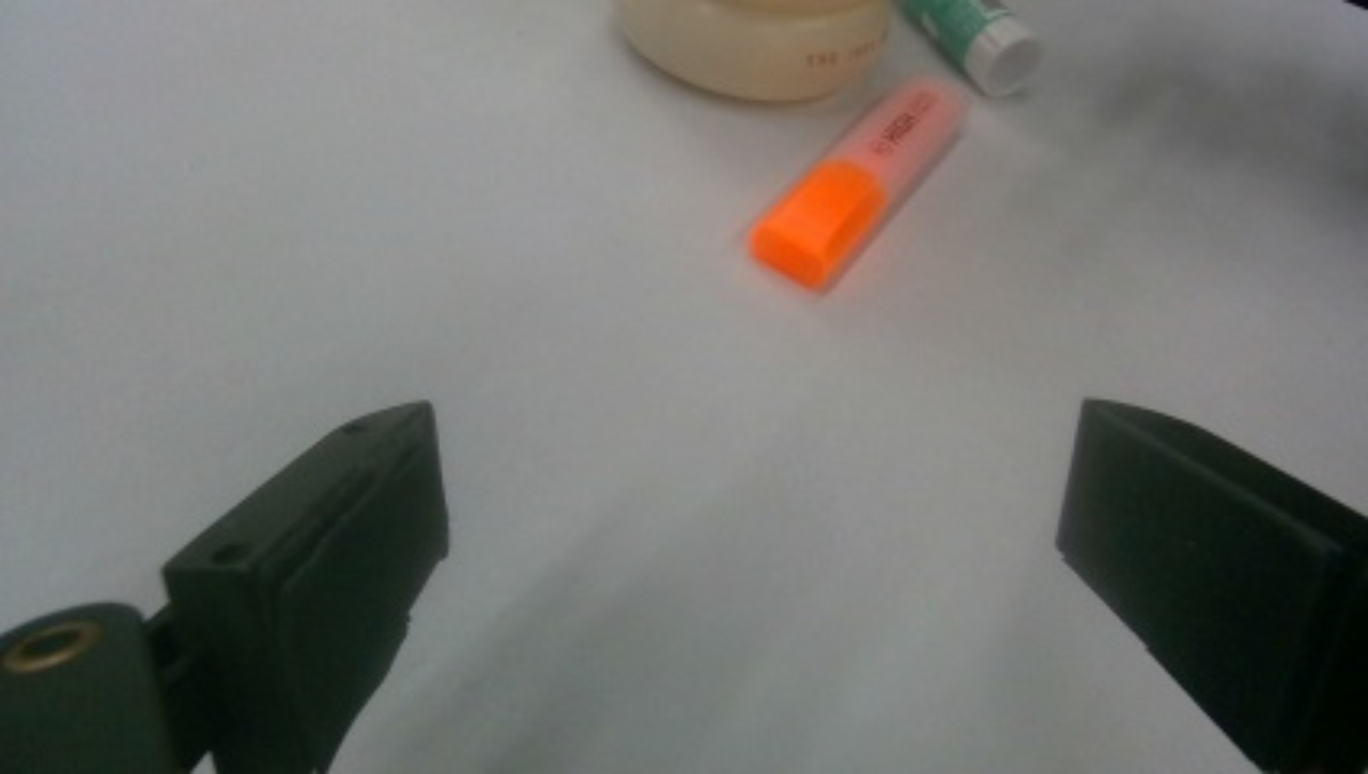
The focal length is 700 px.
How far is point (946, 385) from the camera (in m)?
0.178
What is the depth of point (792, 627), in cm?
13.4
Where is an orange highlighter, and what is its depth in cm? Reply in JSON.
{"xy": [817, 224], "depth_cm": 18.9}
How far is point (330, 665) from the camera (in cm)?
6.5
